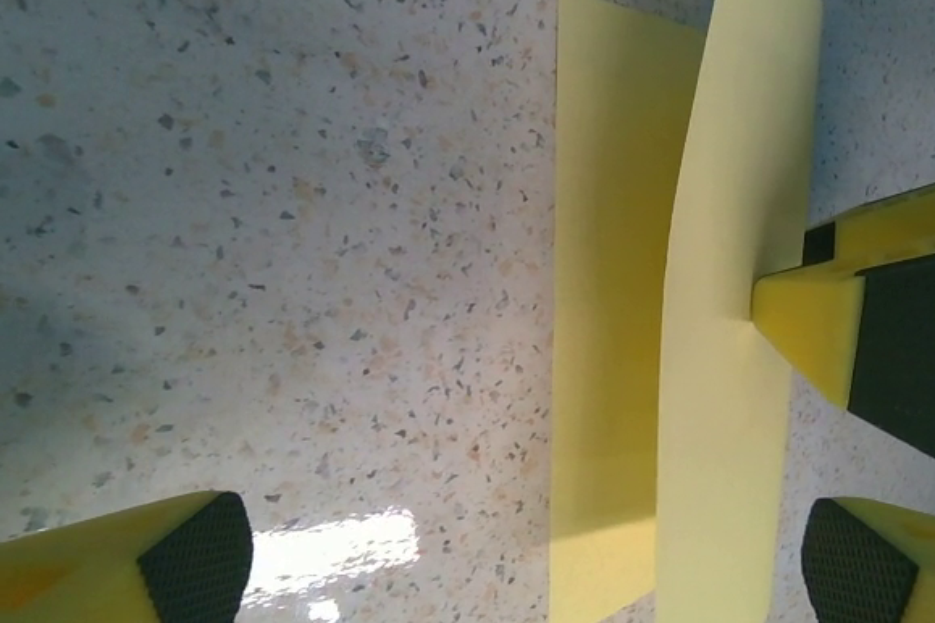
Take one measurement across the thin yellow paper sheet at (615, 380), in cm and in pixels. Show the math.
Real size: about 18.9 cm
Edge pixels: (606, 616), (631, 11)
Apparent size = sqrt((631 - 606)^2 + (616 - 11)^2) = 606 px
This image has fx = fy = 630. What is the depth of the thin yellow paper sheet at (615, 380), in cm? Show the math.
Distance from the camera = focal length * real size / apparent size = 630 * 18.9 / 606 = 19.6 cm
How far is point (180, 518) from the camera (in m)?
0.079
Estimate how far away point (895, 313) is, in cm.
14.4
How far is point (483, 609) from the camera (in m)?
0.170
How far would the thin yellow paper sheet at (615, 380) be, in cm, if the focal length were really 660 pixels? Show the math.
Distance from the camera = focal length * real size / apparent size = 660 * 18.9 / 606 = 20.6 cm
